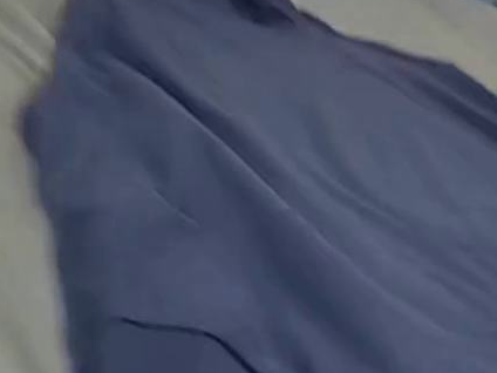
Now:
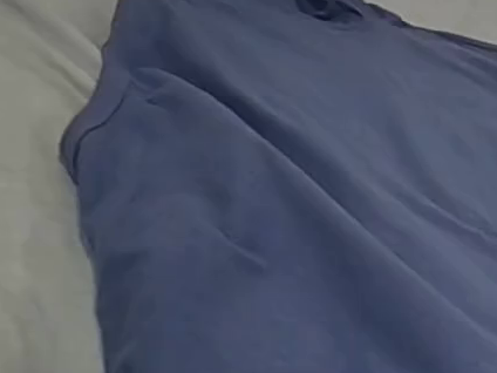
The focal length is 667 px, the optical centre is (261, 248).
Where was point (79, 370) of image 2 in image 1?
[36, 304]
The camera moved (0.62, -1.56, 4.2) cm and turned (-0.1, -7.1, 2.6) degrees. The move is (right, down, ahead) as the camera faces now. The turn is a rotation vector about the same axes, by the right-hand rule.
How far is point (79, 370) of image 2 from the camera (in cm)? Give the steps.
Same point in image 1: (36, 304)
Lens distortion: too large to triangulate
Depth ≈ 21.0 cm
